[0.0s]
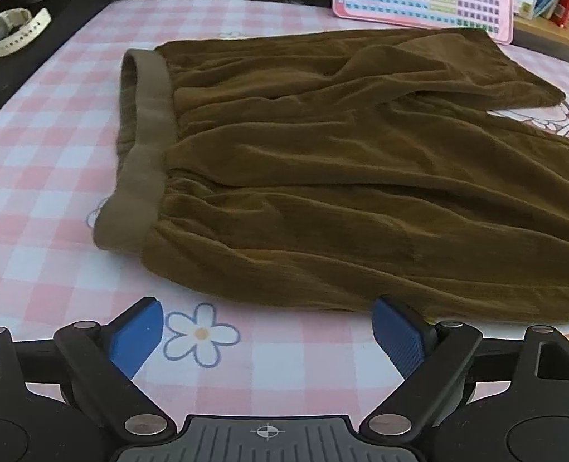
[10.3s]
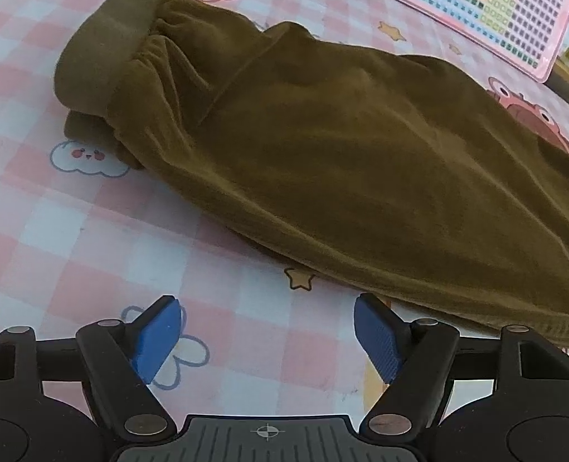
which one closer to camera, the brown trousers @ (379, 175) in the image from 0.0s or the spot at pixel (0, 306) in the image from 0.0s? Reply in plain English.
That would be the spot at pixel (0, 306) in the image from 0.0s.
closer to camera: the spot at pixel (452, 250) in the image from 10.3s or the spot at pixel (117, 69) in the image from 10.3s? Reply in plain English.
I'd say the spot at pixel (117, 69) in the image from 10.3s.
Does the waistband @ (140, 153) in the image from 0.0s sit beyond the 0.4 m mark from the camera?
no
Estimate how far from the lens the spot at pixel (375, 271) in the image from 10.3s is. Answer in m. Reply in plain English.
Roughly 0.197 m from the viewpoint.
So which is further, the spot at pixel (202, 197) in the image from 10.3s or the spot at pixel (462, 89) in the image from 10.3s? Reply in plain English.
It would be the spot at pixel (462, 89) in the image from 10.3s.
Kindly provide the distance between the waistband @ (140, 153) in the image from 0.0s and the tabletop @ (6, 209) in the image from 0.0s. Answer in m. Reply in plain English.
Approximately 0.107 m.
